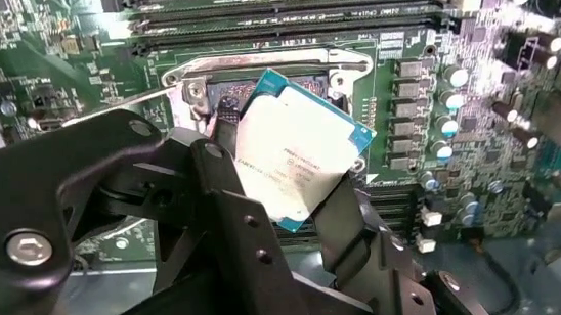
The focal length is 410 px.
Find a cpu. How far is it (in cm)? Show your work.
Location: (299, 153)
Edge pixels: (239, 122), (336, 184)
Span in the image = sqrt((336 - 239)^2 + (184 - 122)^2) = 115 px
Real span ≈ 4.3 cm
Distance from the camera = focal length * real span / span in the image = 410 * 4.3 / 115 = 15.3 cm
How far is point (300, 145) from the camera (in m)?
0.142
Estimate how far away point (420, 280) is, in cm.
11.2
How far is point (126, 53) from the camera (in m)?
0.195
